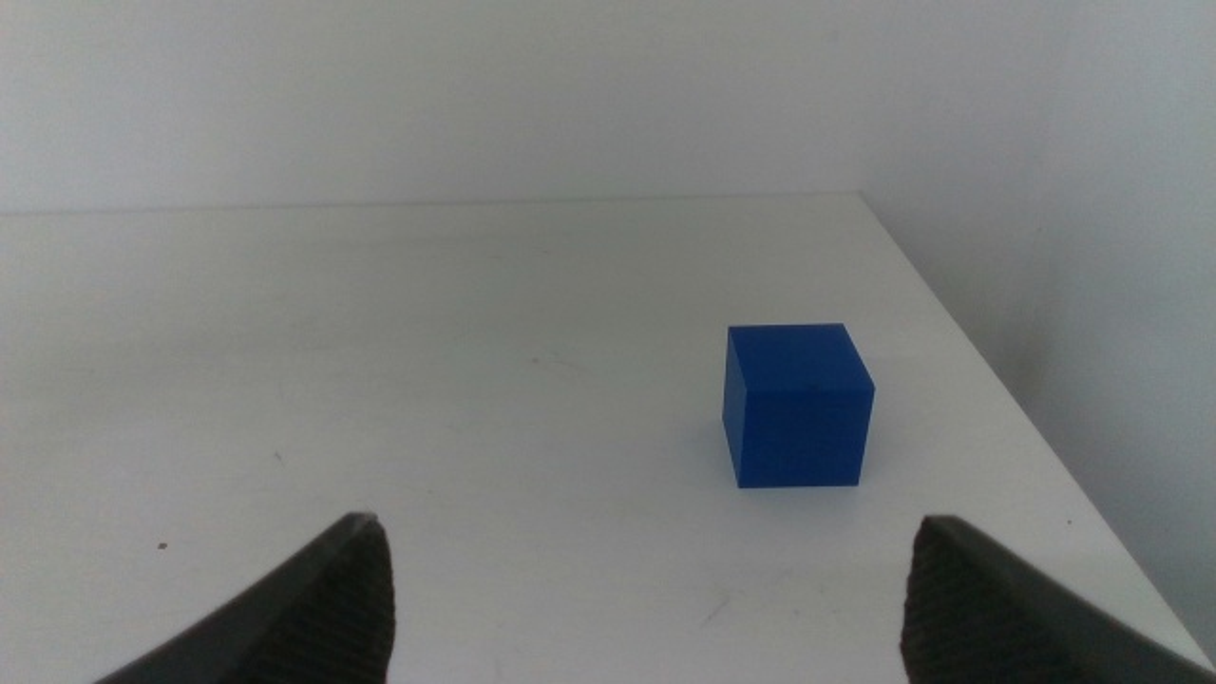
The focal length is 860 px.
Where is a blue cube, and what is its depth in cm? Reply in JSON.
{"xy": [797, 405], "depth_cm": 34.2}
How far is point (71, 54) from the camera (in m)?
0.580
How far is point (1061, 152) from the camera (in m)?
0.607
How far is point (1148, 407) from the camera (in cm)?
51.1
